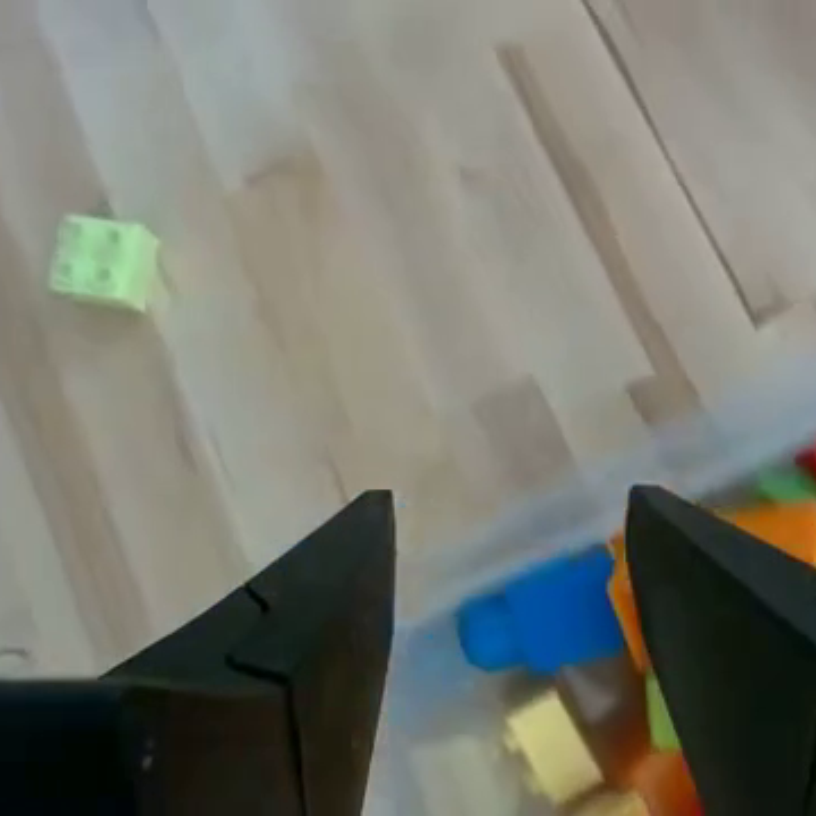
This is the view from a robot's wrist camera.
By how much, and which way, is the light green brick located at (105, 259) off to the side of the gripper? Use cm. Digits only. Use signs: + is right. -14.9
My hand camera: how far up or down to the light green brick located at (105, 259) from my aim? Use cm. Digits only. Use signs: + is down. -0.8
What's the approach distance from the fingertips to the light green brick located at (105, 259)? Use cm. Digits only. 19.5
